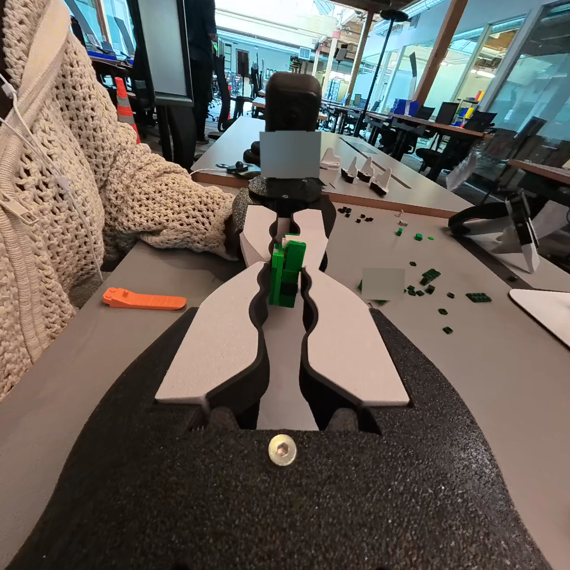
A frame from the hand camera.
Depth estimate for the spot at (548, 15), please. Measure in centimetres.
356.7
The spot at (51, 366) vs the spot at (289, 242): is the first one farther from the camera? Yes or no?
Yes.
Guess how far the spot at (95, 337) is from the lens. Measure in centimetres.
20.2
how far between the spot at (228, 273) and the spot at (51, 366)
Measure in centimetres.
17.4
Which one's nearer, the spot at (95, 205) or the spot at (528, 328)?
spot at (95, 205)
What's the z-distance of the spot at (228, 273) from the camera in centimetres?
29.7
Roughly how far is the spot at (95, 205) from the spot at (528, 328) in the actual scene in centimetres?
52.4
Measure the spot at (95, 337) to the spot at (289, 242), straight line. Measure in centimetres.
18.9
